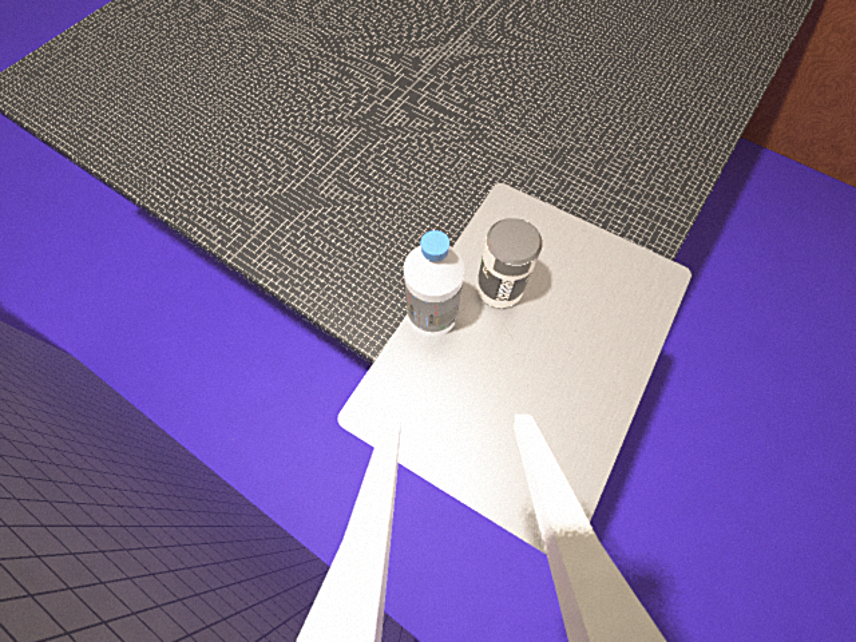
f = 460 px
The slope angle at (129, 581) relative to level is 90 deg.
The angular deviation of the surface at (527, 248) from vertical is 89 deg.
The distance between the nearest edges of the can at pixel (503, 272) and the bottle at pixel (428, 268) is 1.4 inches.
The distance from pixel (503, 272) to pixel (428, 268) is 4.1 inches.
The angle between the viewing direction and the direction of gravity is 24 deg.
